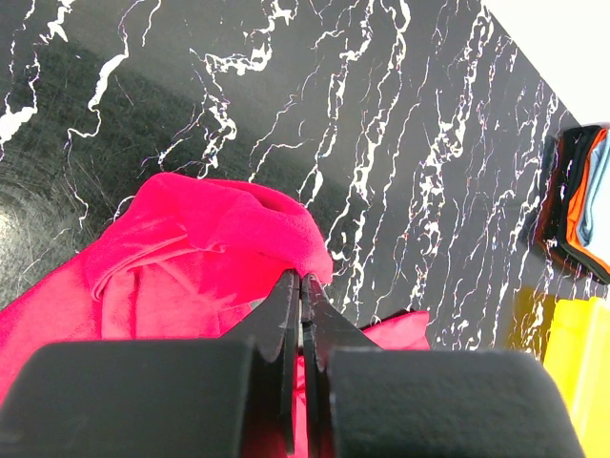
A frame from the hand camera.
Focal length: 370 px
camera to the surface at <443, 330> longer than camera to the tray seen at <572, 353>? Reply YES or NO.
NO
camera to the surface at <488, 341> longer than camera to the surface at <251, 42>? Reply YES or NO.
YES
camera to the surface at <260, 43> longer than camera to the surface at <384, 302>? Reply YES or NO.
NO
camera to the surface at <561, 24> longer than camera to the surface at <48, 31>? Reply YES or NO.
YES
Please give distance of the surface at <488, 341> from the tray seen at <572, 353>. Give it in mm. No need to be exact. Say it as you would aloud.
one hundred seventy-nine millimetres
